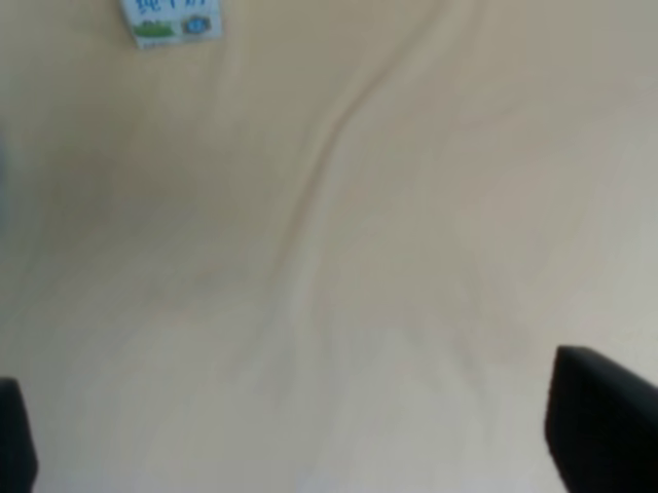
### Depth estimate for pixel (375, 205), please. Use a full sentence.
The camera is separated from pixel (375, 205) by 0.45 meters.

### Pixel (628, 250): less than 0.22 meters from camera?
no

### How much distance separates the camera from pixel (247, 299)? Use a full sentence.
The range from the camera to pixel (247, 299) is 0.43 meters.

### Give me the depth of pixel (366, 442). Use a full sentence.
Pixel (366, 442) lies at roughly 0.42 meters from the camera.

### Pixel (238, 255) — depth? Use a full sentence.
Pixel (238, 255) sits 0.43 meters from the camera.

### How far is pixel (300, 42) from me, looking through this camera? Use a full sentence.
Pixel (300, 42) lies at roughly 0.47 meters from the camera.

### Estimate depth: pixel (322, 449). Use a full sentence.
From the lens, pixel (322, 449) is about 0.41 meters away.

